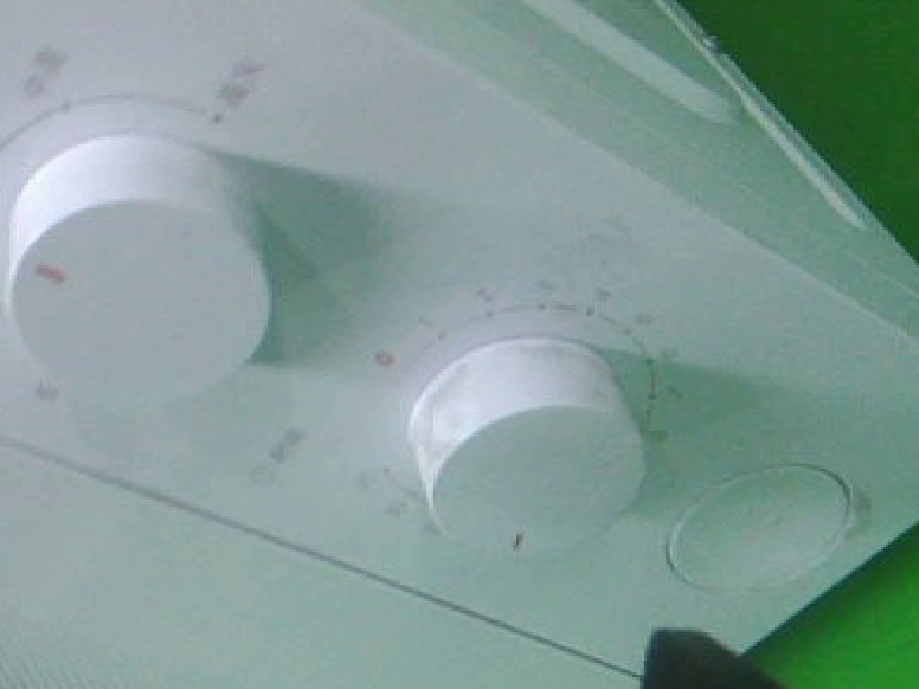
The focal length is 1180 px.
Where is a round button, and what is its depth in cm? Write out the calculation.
Location: (759, 524)
Endpoints: (679, 572), (846, 488)
Size in pixels = √((846 - 679)² + (572 - 488)²) = 187 px
Actual size ≈ 3.3 cm
Distance = focal length · actual size / size in pixels = 1180 · 3.3 / 187 = 20.8 cm
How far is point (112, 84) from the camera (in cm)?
15.9
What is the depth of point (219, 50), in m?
0.157
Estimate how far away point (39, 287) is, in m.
0.161
